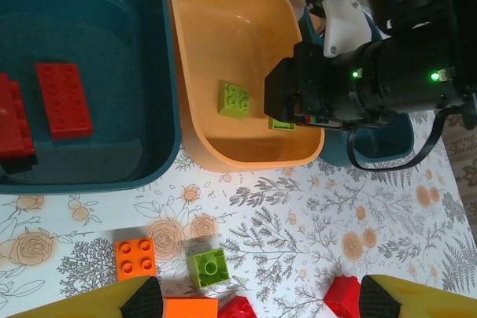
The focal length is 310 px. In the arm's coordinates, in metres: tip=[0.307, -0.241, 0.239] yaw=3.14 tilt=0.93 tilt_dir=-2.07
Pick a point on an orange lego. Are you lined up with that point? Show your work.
Orange lego: pixel (135, 258)
Going straight down, the gripper lands at: (128, 287)
Gap right in the image ≈ 0.001 m
Gap up in the image ≈ 0.023 m
Image right, in the arm's axes = (cos(yaw), sin(yaw)) = (cos(3.14), sin(3.14)) = (-1.000, 0.002)
Image up, in the arm's axes = (-sin(yaw), cos(yaw)) = (-0.002, -1.000)
Move = gap right × image right + gap up × image up = 0.001 × (-1.000, 0.002) + 0.023 × (-0.002, -1.000) = (-0.001, -0.023) m
New position = tip + move = (0.307, -0.241) + (-0.001, -0.023) = (0.306, -0.264) m
Distance to move = √((-0.001)² + (-0.023)²) = 0.023 m
Lined up (within 0.02 m)? 0.023 ≥ 0.02, so no
